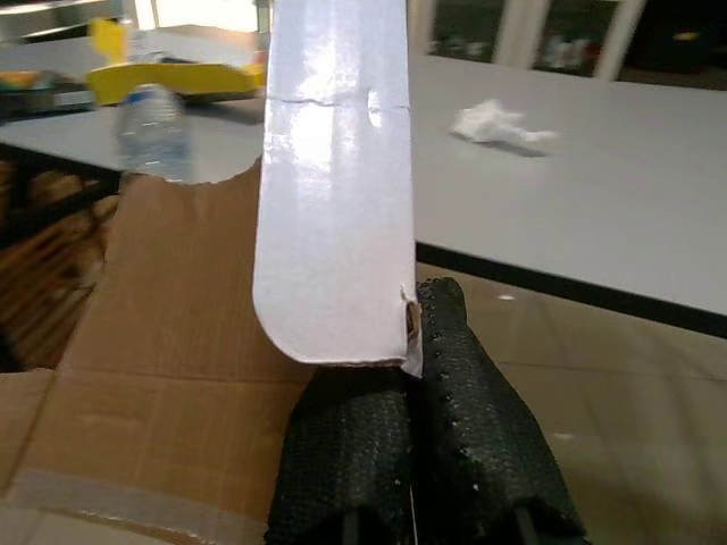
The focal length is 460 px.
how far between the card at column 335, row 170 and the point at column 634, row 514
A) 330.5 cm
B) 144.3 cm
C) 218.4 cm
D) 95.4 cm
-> D
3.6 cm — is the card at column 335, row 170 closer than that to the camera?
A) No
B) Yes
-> A
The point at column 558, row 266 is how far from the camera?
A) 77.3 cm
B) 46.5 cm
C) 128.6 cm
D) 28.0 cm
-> D
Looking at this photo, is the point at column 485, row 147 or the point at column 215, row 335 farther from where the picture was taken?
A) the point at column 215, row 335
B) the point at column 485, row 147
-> B
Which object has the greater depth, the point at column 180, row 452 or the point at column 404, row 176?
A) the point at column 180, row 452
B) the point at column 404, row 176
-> A
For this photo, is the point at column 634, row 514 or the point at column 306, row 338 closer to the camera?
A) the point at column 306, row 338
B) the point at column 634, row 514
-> A
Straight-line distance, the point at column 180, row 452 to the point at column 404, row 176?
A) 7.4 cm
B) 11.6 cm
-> B
